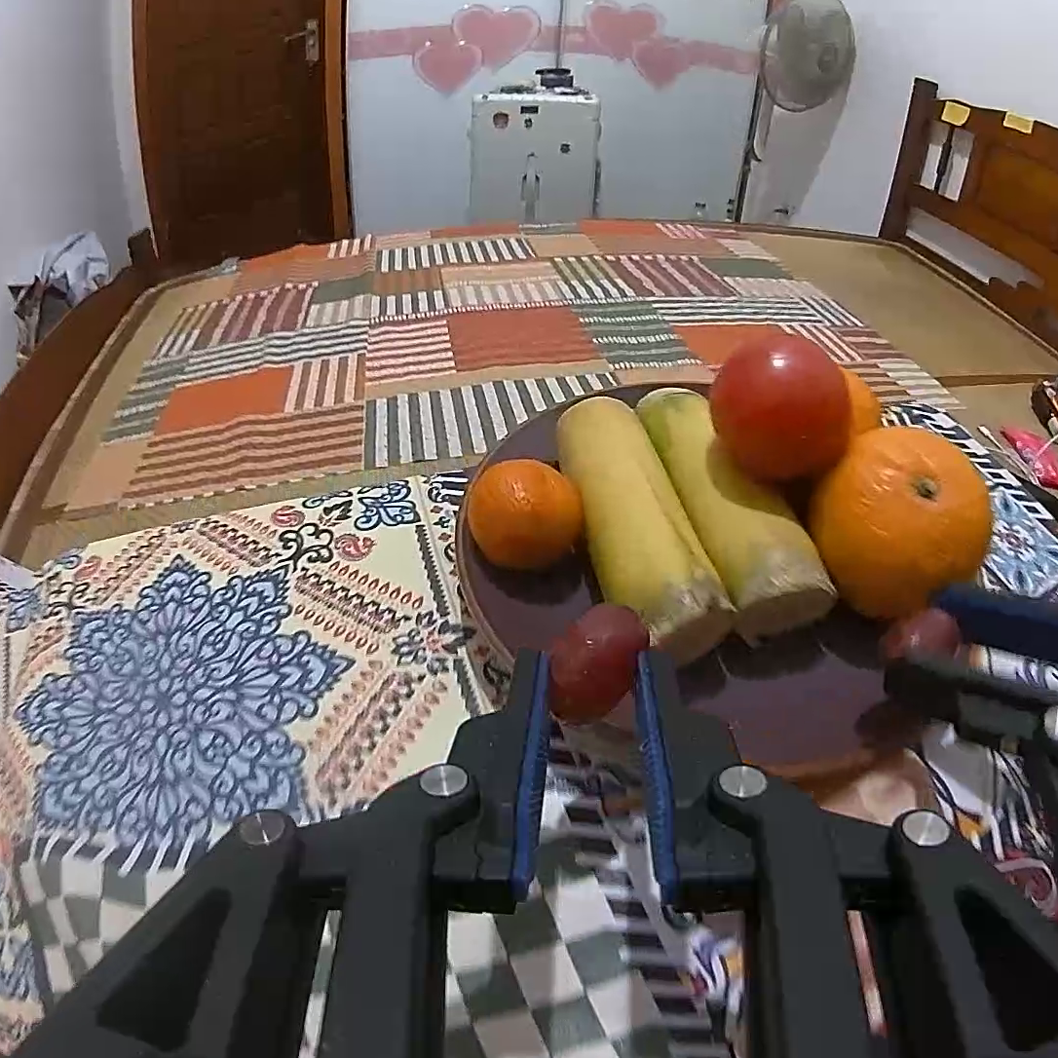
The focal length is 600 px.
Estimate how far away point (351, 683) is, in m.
0.181
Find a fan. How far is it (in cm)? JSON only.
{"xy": [809, 38], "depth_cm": 123.4}
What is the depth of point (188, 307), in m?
0.838
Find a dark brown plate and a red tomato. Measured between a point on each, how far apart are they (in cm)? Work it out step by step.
Dark brown plate: at (803, 706), depth ≈ 17.0 cm
Red tomato: at (776, 398), depth ≈ 17.4 cm
Gap in the image plane ≈ 9.4 cm
Depth gap = 17.4 - 17.0 = 0.4 cm
Straight-line distance = √(gap in the image plane² + depth gap²) = √(9.4² + 0.4²) = 9.4 cm
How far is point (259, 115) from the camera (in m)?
1.732
